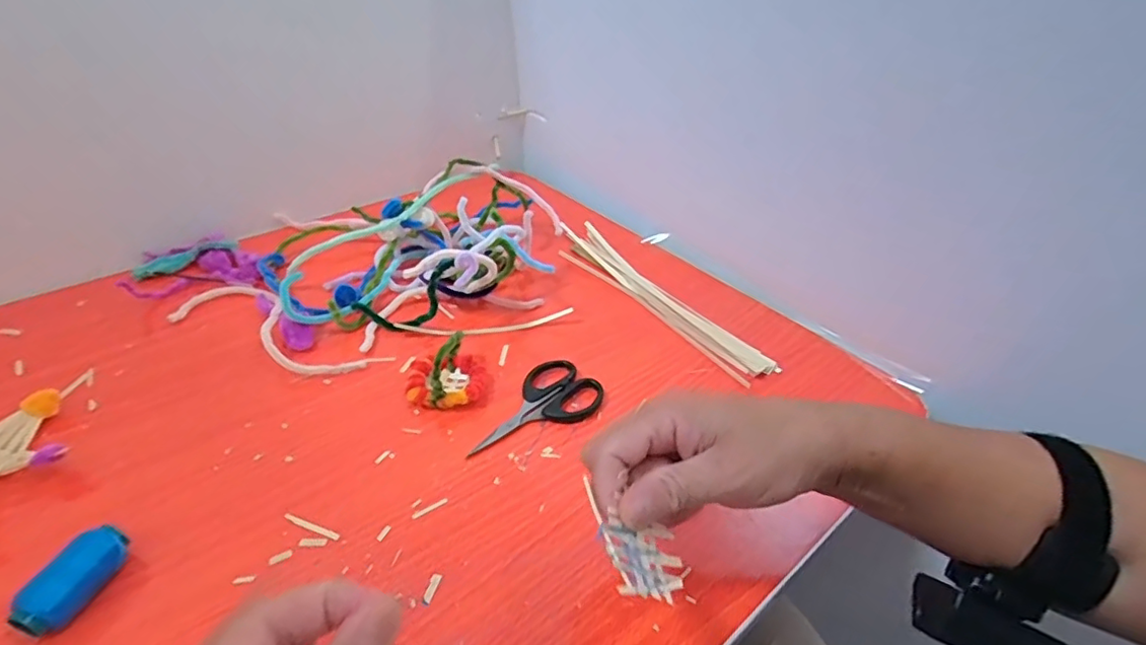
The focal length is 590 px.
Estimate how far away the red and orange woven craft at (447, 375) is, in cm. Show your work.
Endpoints: (409, 403), (480, 360)
Real span ≈ 6.4 cm
Span in the image = sqrt((480 - 409)^2 + (403 - 360)^2) = 83 px
Distance from the camera = focal length * real span / span in the image = 590 * 6.4 / 83 = 45.5 cm
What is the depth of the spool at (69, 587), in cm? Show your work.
Endpoints: (19, 630), (120, 529)
Real span ≈ 7.7 cm
Span in the image = sqrt((120 - 19)^2 + (630 - 529)^2) = 143 px
Distance from the camera = focal length * real span / span in the image = 590 * 7.7 / 143 = 31.8 cm
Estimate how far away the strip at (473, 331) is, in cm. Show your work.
Endpoints: (396, 327), (573, 310)
Real span ≈ 15.8 cm
Span in the image = sqrt((573 - 396)^2 + (327 - 310)^2) = 178 px
Distance from the camera = focal length * real span / span in the image = 590 * 15.8 / 178 = 52.4 cm
